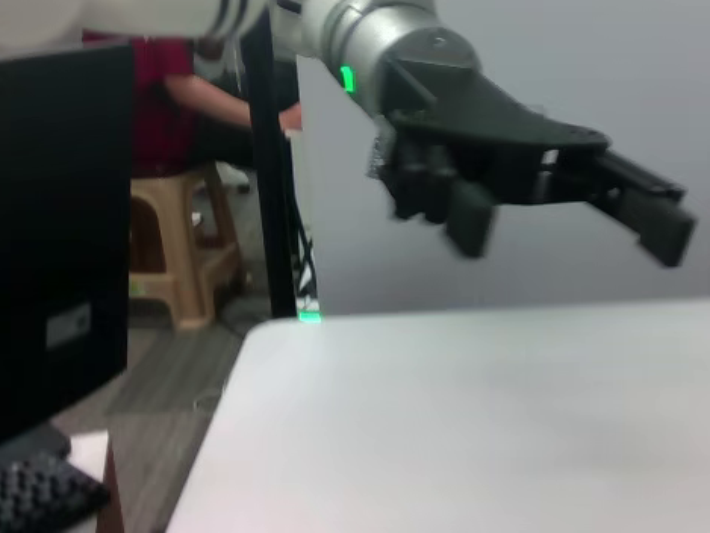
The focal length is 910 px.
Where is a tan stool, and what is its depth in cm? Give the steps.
Location: (177, 267)
Endpoints: (186, 173), (186, 327)
Size in the image = 327 − 173 = 154 px
Physical size ≈ 40.8 cm
Distance = focal length × physical size ÷ size in the image = 910 × 40.8 ÷ 154 = 241.1 cm
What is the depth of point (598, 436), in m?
0.57
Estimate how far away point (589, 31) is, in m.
0.81
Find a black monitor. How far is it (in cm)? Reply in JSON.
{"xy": [23, 147], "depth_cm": 75.1}
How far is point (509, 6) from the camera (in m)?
0.80
